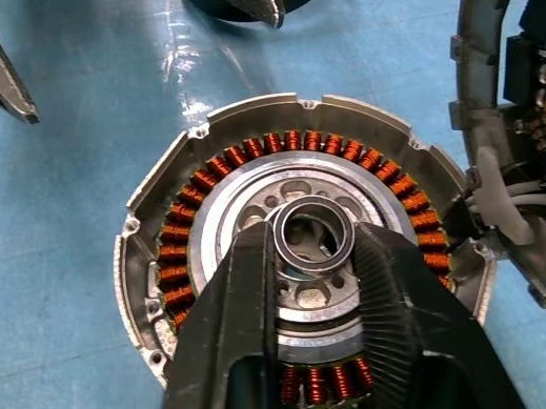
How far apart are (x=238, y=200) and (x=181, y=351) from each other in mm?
57

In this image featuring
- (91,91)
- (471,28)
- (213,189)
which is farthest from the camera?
(91,91)

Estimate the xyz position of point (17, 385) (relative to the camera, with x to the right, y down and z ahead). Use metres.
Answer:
(-0.078, 0.055, 0.126)

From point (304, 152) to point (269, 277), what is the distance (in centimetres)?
5.4

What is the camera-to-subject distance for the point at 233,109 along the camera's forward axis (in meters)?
0.122

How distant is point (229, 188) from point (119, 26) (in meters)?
0.135

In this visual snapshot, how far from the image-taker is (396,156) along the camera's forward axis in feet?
0.411

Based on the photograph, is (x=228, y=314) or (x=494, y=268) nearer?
(x=228, y=314)

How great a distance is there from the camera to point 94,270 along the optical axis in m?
0.142

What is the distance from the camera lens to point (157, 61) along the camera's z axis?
0.621 feet

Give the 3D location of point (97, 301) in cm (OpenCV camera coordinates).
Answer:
(-5.8, 3.2, 13.8)

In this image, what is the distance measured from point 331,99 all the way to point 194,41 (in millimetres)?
98

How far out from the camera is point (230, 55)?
189 millimetres

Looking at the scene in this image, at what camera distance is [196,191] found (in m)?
0.119

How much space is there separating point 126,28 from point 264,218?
0.143 m

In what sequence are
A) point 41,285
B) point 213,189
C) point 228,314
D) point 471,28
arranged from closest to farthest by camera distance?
point 228,314
point 471,28
point 213,189
point 41,285

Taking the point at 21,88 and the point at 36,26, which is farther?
the point at 36,26

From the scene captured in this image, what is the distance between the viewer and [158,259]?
0.110 metres

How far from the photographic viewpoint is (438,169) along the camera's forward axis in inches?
4.62

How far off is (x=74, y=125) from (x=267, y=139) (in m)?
0.094

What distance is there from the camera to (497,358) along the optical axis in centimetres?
6.2

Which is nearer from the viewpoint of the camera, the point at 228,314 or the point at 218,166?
the point at 228,314

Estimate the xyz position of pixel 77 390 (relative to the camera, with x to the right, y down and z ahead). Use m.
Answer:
(-0.059, 0.056, 0.126)
